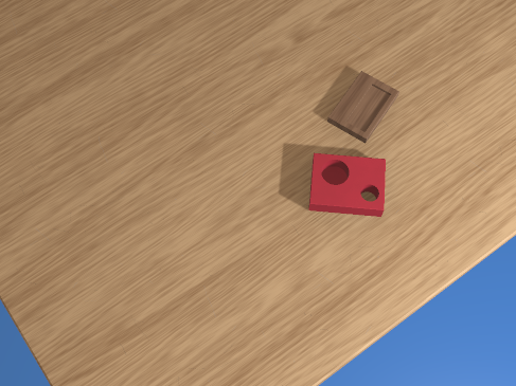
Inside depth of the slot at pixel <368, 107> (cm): 0.3
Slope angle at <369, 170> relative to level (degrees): 0
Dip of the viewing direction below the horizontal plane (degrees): 67
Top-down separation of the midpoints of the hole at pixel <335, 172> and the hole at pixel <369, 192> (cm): 3.9
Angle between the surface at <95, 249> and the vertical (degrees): 90
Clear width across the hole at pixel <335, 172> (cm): 2.7
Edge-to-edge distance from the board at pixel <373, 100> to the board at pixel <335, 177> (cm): 2.4
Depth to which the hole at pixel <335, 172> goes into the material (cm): 1.5
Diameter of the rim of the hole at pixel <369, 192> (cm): 1.7
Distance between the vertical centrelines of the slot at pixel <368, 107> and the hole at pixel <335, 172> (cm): 8.5
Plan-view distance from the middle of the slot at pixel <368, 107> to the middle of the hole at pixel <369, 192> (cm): 9.8
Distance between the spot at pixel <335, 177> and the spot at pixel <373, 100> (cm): 9.4
